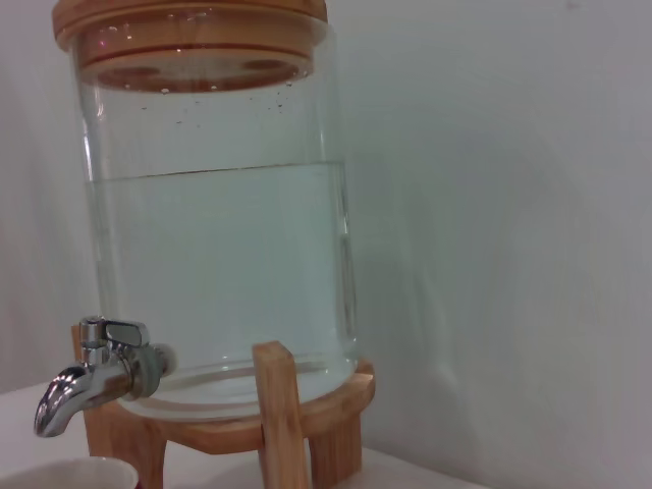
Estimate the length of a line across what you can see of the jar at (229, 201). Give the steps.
Actual span ≈ 14.1 cm
Edge pixels: (90, 213), (345, 192)
Span in the image = sqrt((345 - 90)^2 + (213 - 192)^2) = 256 px
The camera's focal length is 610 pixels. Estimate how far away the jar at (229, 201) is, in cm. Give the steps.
Depth = focal length * actual span / span in the image = 610 * 14.1 / 256 = 33.6 cm
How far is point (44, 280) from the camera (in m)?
0.920
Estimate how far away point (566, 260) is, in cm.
38.2
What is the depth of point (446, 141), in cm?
42.5
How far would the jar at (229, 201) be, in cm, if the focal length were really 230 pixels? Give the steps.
Depth = focal length * actual span / span in the image = 230 * 14.1 / 256 = 12.7 cm
